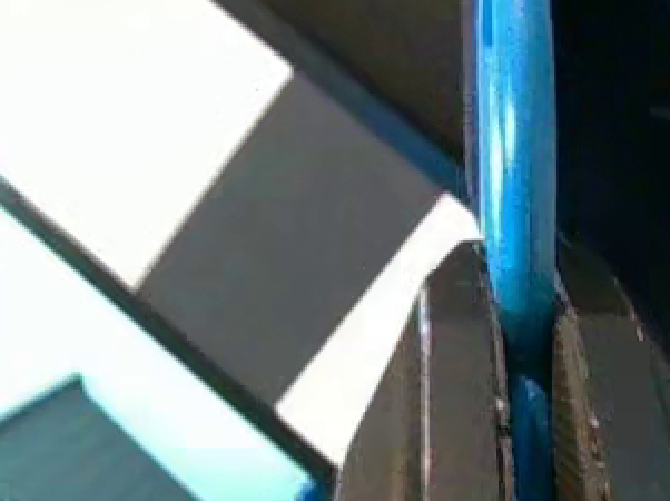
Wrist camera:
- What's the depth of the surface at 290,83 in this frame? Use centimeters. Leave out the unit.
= 100.0
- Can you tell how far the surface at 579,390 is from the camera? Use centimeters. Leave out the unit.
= 7.8
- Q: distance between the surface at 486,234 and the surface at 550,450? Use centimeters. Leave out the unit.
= 2.1
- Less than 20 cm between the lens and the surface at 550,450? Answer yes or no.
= Yes
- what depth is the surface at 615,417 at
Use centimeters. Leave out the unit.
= 7.4
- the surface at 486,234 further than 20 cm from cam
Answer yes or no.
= No
